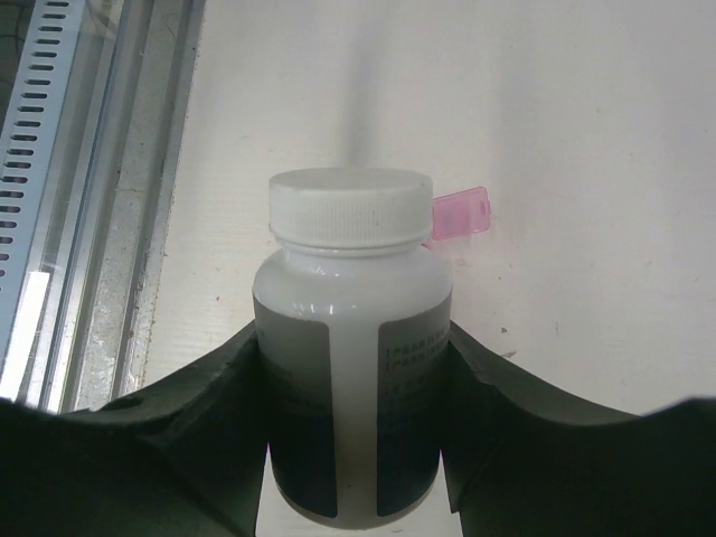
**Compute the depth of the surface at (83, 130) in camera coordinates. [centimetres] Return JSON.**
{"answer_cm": 30.8}

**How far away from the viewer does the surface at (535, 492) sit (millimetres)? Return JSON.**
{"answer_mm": 64}

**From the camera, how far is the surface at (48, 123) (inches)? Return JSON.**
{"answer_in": 12.1}

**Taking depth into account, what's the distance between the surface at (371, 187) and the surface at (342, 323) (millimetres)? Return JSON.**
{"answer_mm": 29}

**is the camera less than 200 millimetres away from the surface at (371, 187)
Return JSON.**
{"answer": true}

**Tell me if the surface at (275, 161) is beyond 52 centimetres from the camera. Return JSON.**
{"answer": false}

